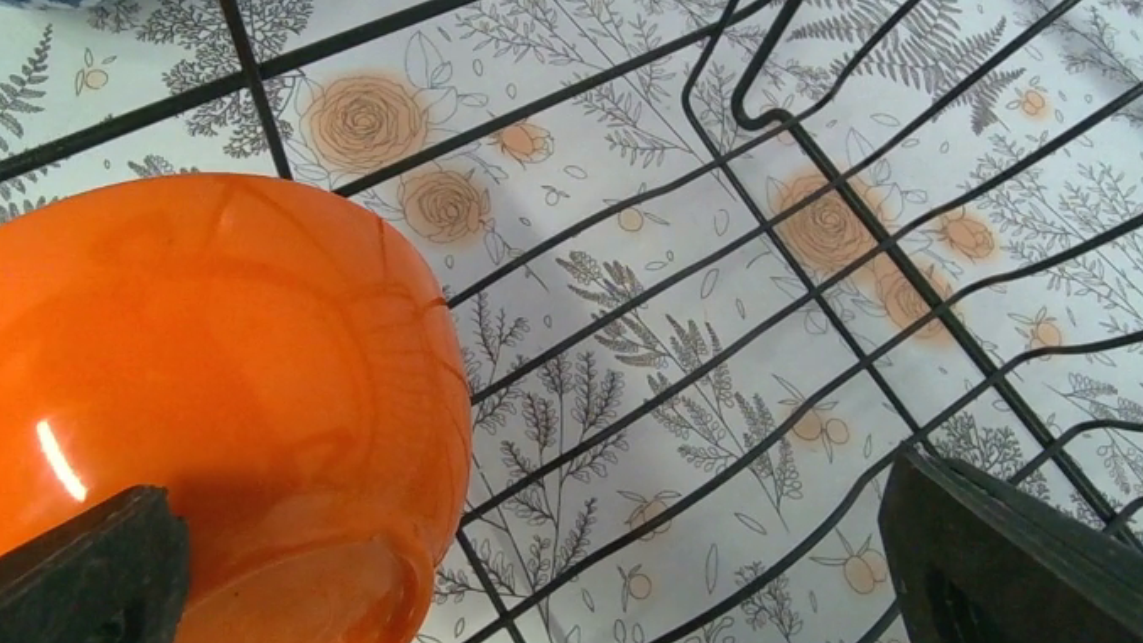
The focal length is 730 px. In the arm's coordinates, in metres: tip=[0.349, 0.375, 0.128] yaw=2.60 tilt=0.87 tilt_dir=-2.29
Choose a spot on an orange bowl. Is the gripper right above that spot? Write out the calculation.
Orange bowl: at (183, 338)
Going straight down, the gripper lands at: (449, 555)
Offset right in the picture ≈ -0.050 m
Offset up in the picture ≈ 0.026 m
Picture right, in the arm's axes = (cos(yaw), sin(yaw)) = (cos(2.60), sin(2.60)) = (-0.857, 0.516)
Picture up, in the arm's axes = (-sin(yaw), cos(yaw)) = (-0.516, -0.857)
Move = offset right * picture right + offset up * picture up = -0.050 * (-0.857, 0.516) + 0.026 * (-0.516, -0.857) = (0.029, -0.048) m
Goal = tip + move = (0.349, 0.375) + (0.029, -0.048) = (0.378, 0.327) m
Length of the move = sqrt(0.029^2 + (-0.048)^2) = 0.056 m
Lined up (within 0.02 m)? 0.056 >= 0.02, so no
